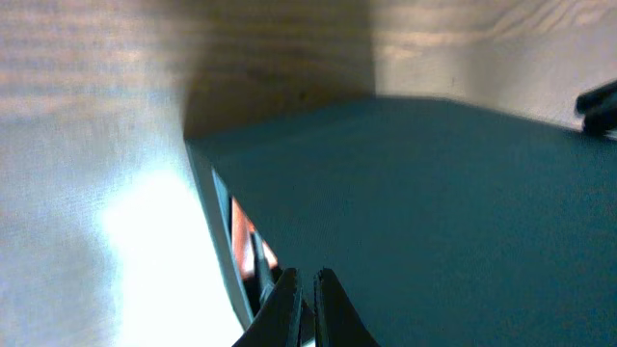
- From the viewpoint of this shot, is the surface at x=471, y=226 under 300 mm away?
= yes
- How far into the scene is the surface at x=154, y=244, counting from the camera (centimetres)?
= 25.8
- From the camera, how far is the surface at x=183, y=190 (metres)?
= 0.258
